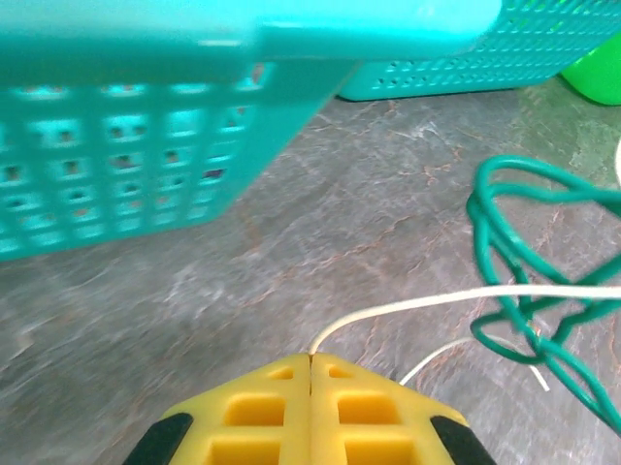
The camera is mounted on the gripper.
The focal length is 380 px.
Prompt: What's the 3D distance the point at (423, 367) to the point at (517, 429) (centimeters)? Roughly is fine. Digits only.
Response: 4

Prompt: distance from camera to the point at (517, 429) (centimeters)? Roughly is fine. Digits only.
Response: 14

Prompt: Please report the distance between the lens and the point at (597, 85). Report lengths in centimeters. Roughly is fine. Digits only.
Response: 31

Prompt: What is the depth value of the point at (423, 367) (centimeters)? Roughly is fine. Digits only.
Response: 14

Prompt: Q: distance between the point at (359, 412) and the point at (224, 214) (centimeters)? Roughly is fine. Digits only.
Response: 10

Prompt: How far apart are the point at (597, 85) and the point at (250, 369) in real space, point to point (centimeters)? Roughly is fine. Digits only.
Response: 36

